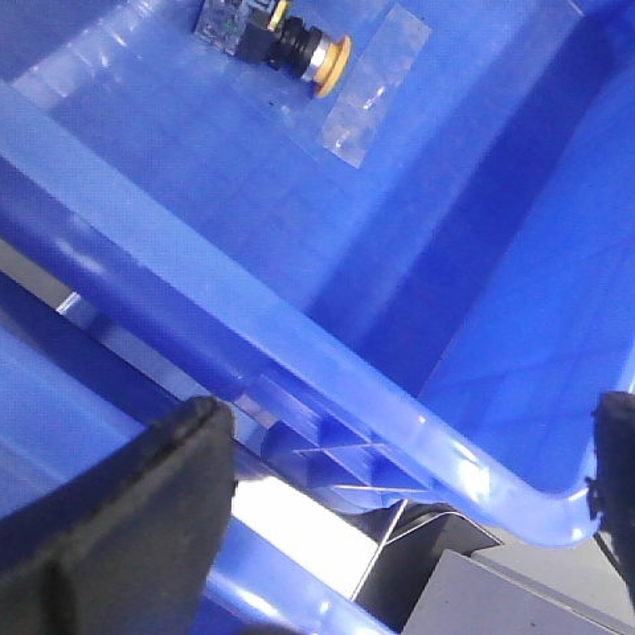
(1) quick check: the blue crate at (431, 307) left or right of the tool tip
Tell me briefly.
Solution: Going by the photo, right.
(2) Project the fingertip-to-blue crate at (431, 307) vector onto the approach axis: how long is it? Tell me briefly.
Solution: 26.4 cm ahead.
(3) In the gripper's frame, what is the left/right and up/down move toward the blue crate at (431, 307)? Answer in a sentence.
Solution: Move 1.8 cm to the right and 7.4 cm down.
